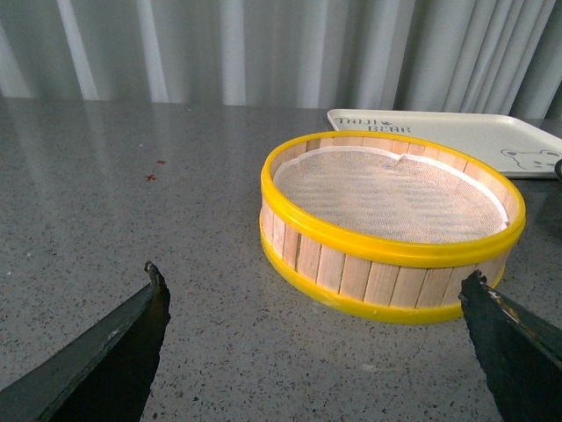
> Does the gap between the lens and pixel (118, 116) exceed 0.46 meters? True or false?
True.
> Work out how far pixel (223, 325) is from the camera's viewpoint. [metres] Digits only.
0.235
> Determine the additional camera distance of pixel (43, 15) over pixel (168, 219). [metres] Digits only.
0.287
> How far apart are pixel (476, 237) and pixel (377, 203) in real space, point to point? [metres] Digits only.
0.089
> Looking at this photo, what's the depth of pixel (182, 253)? [metres] Digits only.
0.299
> What's the camera depth reading for pixel (377, 203)? [metres] Digits only.
0.333
> Can you measure pixel (168, 219) to pixel (118, 116)? [metres] Digits only.
0.388
> Looking at this photo, what's the depth of pixel (476, 237)? [metres] Digits only.
0.291
